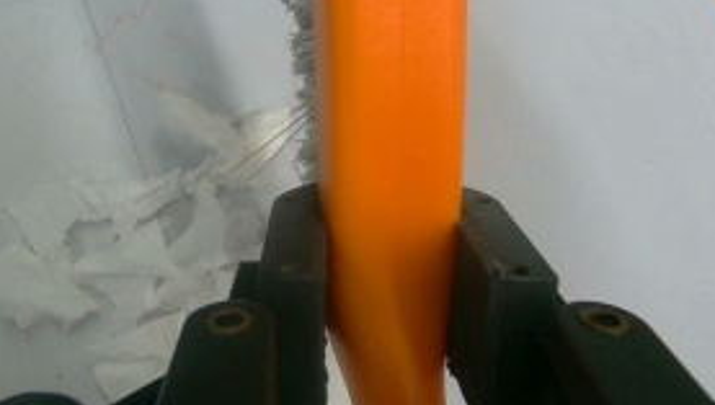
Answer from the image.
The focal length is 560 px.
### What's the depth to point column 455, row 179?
9.0 cm.

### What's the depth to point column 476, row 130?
24.7 cm.

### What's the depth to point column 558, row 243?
23.9 cm.

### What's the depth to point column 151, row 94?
22.4 cm.

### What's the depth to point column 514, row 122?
25.3 cm.

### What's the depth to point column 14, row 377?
18.4 cm.

